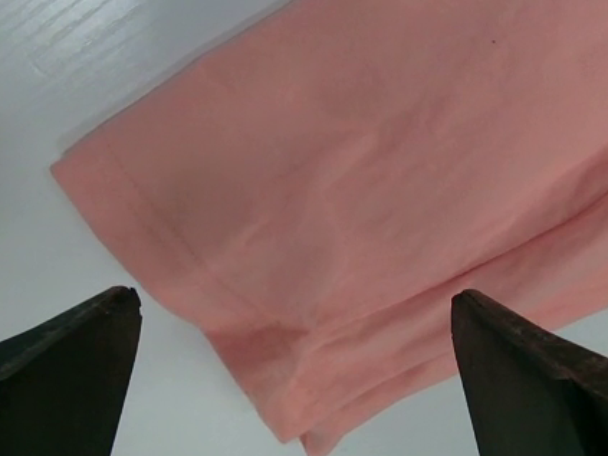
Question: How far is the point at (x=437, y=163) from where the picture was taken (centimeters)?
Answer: It's 19.9 centimeters away.

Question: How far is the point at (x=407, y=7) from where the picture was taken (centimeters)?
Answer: It's 18.3 centimeters away.

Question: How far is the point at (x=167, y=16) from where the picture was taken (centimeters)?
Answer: It's 18.4 centimeters away.

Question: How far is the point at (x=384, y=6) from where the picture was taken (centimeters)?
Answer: It's 18.2 centimeters away.

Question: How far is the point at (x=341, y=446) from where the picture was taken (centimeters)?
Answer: It's 29.7 centimeters away.

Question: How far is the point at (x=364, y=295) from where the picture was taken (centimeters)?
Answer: It's 22.3 centimeters away.

